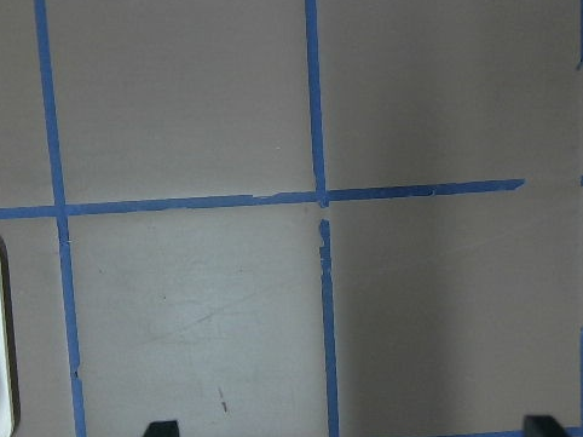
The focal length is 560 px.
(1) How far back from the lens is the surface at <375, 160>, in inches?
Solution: 20.1 inches or so.
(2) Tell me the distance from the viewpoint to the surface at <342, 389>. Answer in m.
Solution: Close to 0.528 meters.
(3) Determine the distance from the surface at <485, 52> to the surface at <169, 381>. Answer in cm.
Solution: Best guess: 42.0 centimeters.
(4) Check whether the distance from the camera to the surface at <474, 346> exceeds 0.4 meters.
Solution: yep
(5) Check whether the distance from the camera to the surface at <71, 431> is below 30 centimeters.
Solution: nope
